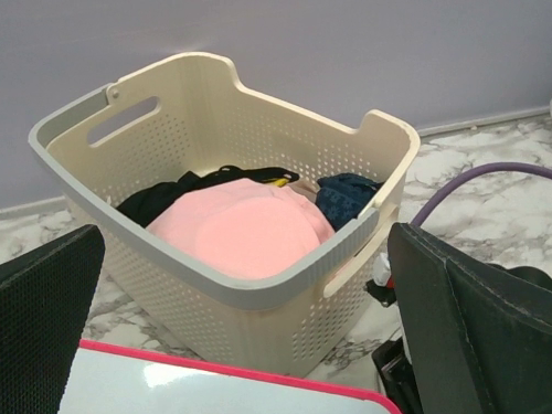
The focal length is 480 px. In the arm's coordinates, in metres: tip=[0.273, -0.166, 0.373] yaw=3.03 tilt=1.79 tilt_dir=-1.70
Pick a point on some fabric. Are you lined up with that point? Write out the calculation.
Fabric: at (347, 189)
Where the gripper would land if it went straight down: below the picture
Gap right in the picture ≈ 0.082 m
Gap up in the picture ≈ 0.298 m
Picture right, in the arm's axes = (cos(yaw), sin(yaw)) = (cos(3.03), sin(3.03)) = (-0.994, 0.111)
Picture up, in the arm's axes = (-sin(yaw), cos(yaw)) = (-0.111, -0.994)
Move = gap right × picture right + gap up × picture up = 0.082 × (-0.994, 0.111) + 0.298 × (-0.111, -0.994) = (-0.115, -0.287) m
Target = tip + move = (0.273, -0.166) + (-0.115, -0.287) = (0.158, -0.453) m
Length of the move = √((-0.115)² + (-0.287)²) = 0.309 m
Lined up (within 0.02 m)? 0.309 ≥ 0.02, so no
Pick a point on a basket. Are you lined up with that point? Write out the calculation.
Basket: at (262, 325)
Where the gripper would land if it went straight down: below the picture
Gap right in the picture ≈ -0.010 m
Gap up in the picture ≈ 0.119 m
Picture right, in the arm's axes = (cos(yaw), sin(yaw)) = (cos(3.03), sin(3.03)) = (-0.994, 0.111)
Picture up, in the arm's axes = (-sin(yaw), cos(yaw)) = (-0.111, -0.994)
Move = gap right × picture right + gap up × picture up = -0.010 × (-0.994, 0.111) + 0.119 × (-0.111, -0.994) = (-0.003, -0.119) m
Target = tip + move = (0.273, -0.166) + (-0.003, -0.119) = (0.270, -0.285) m
Length of the move = √((-0.003)² + (-0.119)²) = 0.119 m
Lined up (within 0.02 m)? 0.119 ≥ 0.02, so no
